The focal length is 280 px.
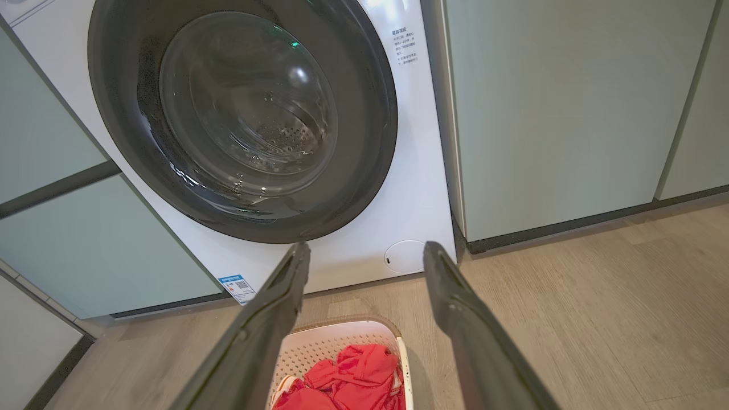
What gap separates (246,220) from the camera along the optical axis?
581mm

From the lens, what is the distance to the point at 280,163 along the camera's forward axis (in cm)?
55.0

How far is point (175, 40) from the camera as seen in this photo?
15.84 inches

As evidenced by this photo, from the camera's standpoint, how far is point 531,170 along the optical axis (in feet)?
1.835

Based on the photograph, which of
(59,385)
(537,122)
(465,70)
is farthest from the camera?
(59,385)

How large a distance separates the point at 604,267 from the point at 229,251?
0.854 meters

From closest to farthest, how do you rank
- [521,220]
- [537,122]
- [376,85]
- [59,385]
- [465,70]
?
[376,85]
[465,70]
[537,122]
[521,220]
[59,385]

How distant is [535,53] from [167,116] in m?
0.625

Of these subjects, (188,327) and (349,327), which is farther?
(188,327)

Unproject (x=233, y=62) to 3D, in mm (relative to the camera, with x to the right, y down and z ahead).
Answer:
(-203, -225, 439)

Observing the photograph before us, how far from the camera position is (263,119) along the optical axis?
499 mm

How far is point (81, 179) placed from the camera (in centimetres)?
56.2

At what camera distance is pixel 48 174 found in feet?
1.817

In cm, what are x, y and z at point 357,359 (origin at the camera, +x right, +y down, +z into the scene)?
(-0.8, 28.4, 51.0)

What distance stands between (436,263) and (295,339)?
513 mm

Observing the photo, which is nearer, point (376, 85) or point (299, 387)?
point (376, 85)

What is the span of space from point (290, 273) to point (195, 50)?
477 mm

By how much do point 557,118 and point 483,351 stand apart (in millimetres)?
578

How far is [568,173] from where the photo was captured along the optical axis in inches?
22.21

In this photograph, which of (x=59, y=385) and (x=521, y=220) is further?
(x=59, y=385)

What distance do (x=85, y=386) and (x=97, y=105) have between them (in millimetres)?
848

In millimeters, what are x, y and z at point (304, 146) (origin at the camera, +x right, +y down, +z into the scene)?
(-106, -109, 527)

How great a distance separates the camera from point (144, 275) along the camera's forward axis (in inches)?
29.17
